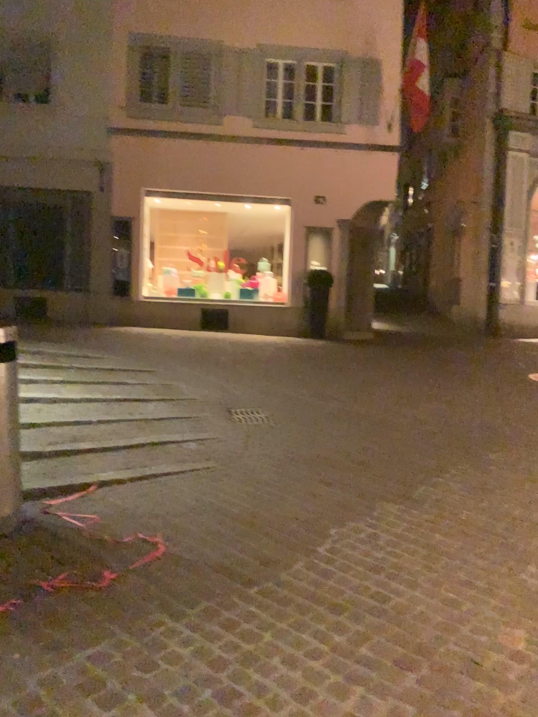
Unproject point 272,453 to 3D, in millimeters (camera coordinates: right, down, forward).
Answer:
(32, 836, 4840)

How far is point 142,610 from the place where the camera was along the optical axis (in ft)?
8.93

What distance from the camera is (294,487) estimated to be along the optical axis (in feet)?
13.7

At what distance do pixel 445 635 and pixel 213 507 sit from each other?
5.68 ft

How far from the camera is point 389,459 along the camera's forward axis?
4.75 metres

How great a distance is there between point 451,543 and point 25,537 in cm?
242

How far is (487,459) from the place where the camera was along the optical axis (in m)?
4.70

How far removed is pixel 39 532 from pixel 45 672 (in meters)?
1.23

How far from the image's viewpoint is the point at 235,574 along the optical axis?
9.96 feet

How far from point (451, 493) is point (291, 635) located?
6.40 ft

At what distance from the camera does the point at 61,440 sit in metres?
4.76

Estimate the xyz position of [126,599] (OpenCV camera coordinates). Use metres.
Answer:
(-0.67, 1.17, 2.81)

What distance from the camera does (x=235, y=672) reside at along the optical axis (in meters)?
2.31

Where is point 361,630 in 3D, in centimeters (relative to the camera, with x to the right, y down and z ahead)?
(40, 120, 257)

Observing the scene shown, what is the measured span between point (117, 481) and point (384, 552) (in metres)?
1.94

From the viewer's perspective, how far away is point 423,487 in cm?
418

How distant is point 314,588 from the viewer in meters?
2.90
